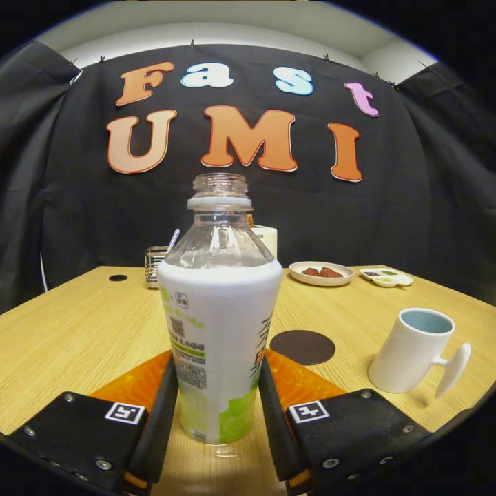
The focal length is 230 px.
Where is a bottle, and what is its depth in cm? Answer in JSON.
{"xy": [218, 324], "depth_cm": 8.8}
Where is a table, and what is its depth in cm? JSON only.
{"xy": [61, 337], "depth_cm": 25.0}
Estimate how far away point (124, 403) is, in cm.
7.5
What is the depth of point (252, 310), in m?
0.09
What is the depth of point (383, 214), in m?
0.75
